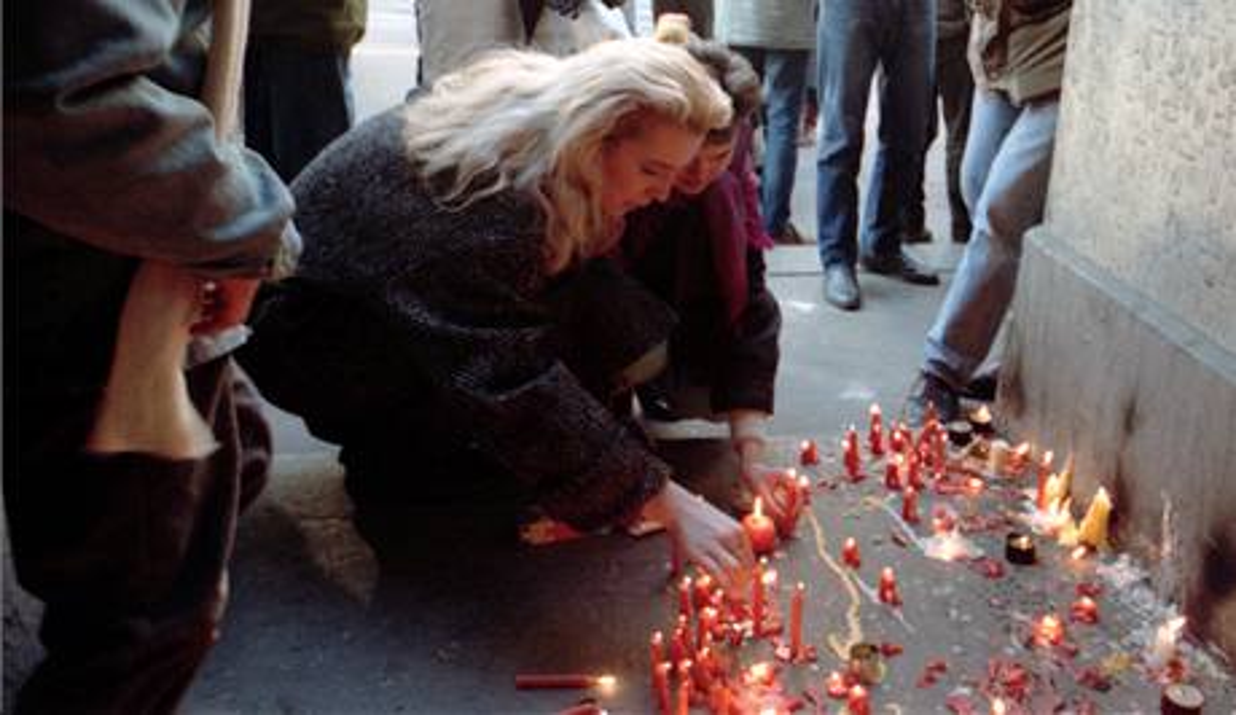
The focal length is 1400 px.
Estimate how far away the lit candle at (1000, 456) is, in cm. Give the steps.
Endpoints: (1001, 438), (994, 475)
Real size ~ 10.2 cm
Size in pixels = sqrt((1001 - 994)**2 + (475 - 438)**2) = 38 px
Depth = focal length * real size / size in pixels = 1400 * 10.2 / 38 = 375.8 cm
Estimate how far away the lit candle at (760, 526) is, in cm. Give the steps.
Endpoints: (753, 502), (774, 549)
Real size ~ 12.3 cm
Size in pixels = sqrt((774 - 753)**2 + (549 - 502)**2) = 51 px
Depth = focal length * real size / size in pixels = 1400 * 12.3 / 51 = 337.6 cm
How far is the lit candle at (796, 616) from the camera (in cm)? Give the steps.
Endpoints: (798, 582), (795, 659)
Real size ~ 16.0 cm
Size in pixels = sqrt((798 - 795)**2 + (659 - 582)**2) = 77 px
Depth = focal length * real size / size in pixels = 1400 * 16.0 / 77 = 290.9 cm
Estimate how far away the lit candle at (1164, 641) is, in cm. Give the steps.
Endpoints: (1175, 614), (1159, 667)
Real size ~ 11.5 cm
Size in pixels = sqrt((1175 - 1159)**2 + (667 - 614)**2) = 55 px
Depth = focal length * real size / size in pixels = 1400 * 11.5 / 55 = 292.7 cm
